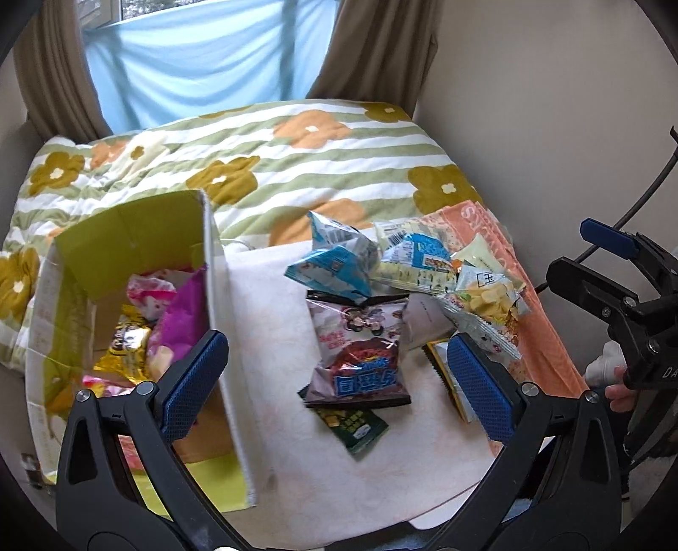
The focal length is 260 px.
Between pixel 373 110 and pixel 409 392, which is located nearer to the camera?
pixel 409 392

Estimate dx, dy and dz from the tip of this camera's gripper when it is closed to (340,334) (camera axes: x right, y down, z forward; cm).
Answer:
(0.1, 3.5, 11.2)

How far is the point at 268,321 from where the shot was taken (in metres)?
0.299

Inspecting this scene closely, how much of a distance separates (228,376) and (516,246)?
934 millimetres

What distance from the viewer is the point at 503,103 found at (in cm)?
65.5

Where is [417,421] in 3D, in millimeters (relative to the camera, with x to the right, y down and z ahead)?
(88, 181, 245)

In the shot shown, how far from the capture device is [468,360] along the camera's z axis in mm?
88

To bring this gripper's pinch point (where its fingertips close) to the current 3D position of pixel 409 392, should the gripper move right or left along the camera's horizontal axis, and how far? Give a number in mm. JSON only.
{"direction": "right", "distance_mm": 81}

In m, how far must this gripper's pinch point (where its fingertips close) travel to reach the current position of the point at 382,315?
0.134

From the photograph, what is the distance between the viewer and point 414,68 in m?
0.961

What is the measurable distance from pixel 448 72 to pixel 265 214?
986mm

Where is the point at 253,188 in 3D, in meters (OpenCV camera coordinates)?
(-0.239, -0.202, 0.680)

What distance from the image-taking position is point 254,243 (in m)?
0.576

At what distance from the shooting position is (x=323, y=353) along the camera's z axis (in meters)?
0.240

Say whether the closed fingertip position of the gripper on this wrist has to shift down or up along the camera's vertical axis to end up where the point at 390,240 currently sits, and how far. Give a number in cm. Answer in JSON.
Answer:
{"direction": "up", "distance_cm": 6.3}

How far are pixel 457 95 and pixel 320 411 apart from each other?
3.809 ft

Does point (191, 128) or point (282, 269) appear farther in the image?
point (191, 128)

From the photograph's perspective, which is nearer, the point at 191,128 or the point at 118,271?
the point at 118,271

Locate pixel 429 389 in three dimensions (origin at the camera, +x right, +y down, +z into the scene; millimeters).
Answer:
(106, 151, 268)

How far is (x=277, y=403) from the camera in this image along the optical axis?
24.3 centimetres

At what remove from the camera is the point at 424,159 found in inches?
32.82

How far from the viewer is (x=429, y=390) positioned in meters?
0.267

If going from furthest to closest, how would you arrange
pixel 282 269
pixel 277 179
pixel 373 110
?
pixel 373 110
pixel 277 179
pixel 282 269

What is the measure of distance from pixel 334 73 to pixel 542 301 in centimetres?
128.2

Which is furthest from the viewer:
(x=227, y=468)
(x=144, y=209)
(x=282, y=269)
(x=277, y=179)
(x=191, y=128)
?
(x=191, y=128)

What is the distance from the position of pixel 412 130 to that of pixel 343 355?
100.4 cm

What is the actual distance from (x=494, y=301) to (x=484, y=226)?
0.744 ft
